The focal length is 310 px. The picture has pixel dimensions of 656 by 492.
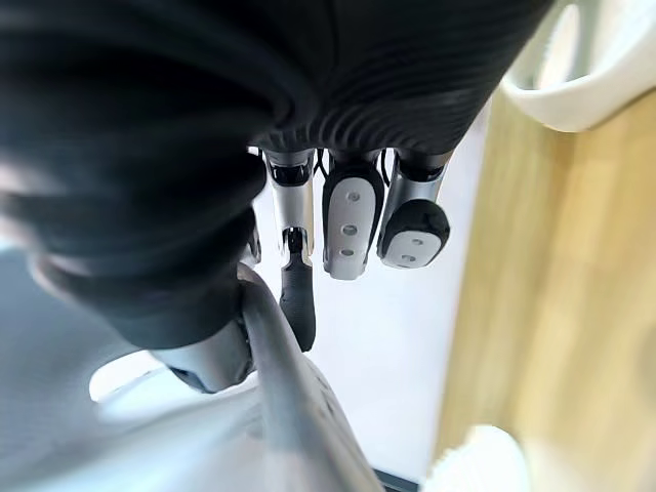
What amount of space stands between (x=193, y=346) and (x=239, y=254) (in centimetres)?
2.6

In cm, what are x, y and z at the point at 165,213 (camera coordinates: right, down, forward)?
(-2.4, -0.7, 4.9)

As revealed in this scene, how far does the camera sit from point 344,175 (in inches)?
3.62

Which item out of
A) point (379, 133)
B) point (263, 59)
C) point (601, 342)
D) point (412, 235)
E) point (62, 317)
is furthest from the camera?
point (601, 342)

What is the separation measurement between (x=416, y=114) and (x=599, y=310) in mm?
248

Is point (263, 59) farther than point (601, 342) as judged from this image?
No

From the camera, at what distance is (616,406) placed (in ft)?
0.66

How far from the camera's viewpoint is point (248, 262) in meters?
0.10

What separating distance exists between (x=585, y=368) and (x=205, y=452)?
0.27 metres

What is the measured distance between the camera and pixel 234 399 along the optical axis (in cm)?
9.9

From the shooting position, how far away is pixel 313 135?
2.67 inches

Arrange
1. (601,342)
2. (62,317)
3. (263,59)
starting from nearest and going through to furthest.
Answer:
1. (263,59)
2. (62,317)
3. (601,342)

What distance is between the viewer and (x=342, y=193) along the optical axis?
0.319ft

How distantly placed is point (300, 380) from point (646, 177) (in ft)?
0.82

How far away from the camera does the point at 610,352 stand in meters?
0.21

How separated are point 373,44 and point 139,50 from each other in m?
0.03

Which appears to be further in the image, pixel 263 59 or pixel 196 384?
pixel 196 384

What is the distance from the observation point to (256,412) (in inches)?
3.40

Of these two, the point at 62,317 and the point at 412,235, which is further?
the point at 62,317

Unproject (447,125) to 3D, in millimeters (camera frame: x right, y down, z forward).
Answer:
(29, -30, 70)

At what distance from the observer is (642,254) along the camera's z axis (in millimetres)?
192

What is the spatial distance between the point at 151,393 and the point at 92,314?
9.2 centimetres

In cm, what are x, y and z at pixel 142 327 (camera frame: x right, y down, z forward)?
(-3.7, 1.4, 6.4)
